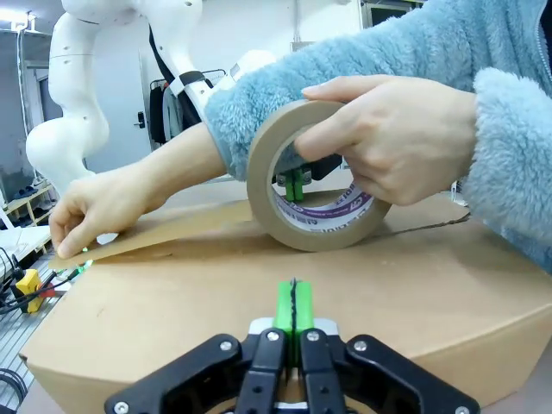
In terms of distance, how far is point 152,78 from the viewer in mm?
3466

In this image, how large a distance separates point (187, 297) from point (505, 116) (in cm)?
22.3

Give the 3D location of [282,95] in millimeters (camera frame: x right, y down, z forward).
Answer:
(5, -101, 249)

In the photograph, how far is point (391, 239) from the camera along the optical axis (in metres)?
0.231

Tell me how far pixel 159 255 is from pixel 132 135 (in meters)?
3.873

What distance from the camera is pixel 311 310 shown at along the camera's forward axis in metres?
0.129

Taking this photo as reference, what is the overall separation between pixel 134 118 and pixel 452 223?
3.956 meters

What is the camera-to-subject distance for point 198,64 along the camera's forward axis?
3479mm

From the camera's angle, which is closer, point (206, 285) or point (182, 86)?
point (206, 285)

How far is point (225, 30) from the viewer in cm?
336.9

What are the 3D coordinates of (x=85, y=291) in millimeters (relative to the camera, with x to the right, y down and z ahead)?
(-142, 57, 193)

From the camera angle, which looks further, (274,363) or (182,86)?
(182,86)

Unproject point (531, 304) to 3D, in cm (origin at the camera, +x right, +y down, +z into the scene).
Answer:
(15.2, 5.4, 13.2)

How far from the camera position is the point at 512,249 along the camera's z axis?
189 mm

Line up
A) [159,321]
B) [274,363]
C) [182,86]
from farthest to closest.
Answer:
[182,86] → [159,321] → [274,363]

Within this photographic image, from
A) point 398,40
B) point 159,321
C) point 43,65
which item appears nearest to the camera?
point 159,321

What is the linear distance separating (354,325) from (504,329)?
88 mm

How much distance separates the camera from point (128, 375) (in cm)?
12.4

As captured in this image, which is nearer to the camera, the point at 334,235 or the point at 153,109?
the point at 334,235

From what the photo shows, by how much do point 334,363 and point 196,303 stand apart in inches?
4.28

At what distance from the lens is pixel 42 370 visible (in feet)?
0.400

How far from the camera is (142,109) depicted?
3454 millimetres

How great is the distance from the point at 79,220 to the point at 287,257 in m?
0.221
